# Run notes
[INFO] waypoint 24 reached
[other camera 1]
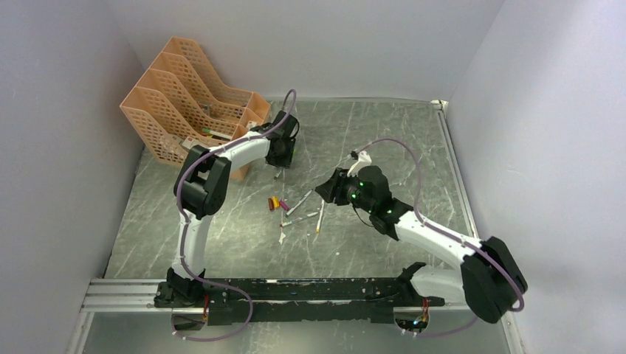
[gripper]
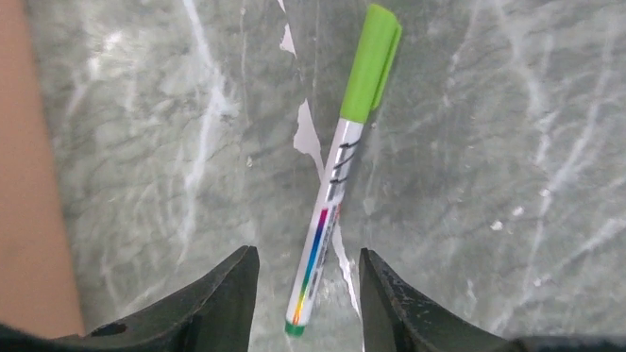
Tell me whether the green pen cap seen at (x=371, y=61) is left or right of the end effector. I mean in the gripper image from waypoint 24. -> right
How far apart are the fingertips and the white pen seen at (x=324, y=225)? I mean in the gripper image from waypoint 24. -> ~2.4 centimeters
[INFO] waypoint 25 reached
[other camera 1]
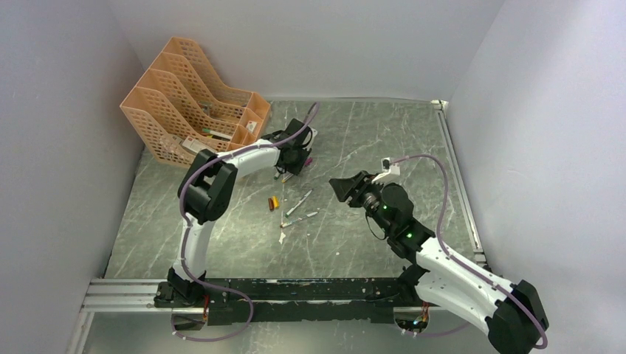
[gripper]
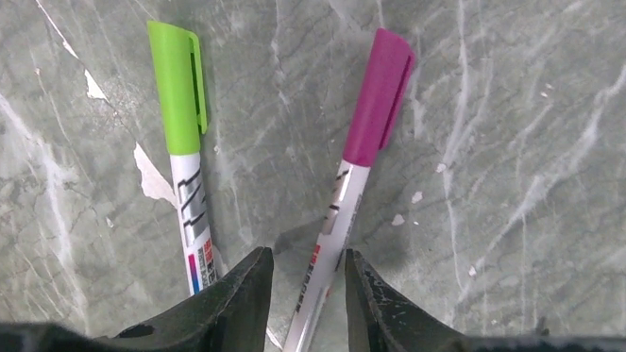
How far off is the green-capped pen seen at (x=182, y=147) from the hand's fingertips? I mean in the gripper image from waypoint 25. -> ~5.8 centimeters
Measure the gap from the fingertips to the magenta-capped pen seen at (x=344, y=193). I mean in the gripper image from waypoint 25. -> ~2.7 centimeters
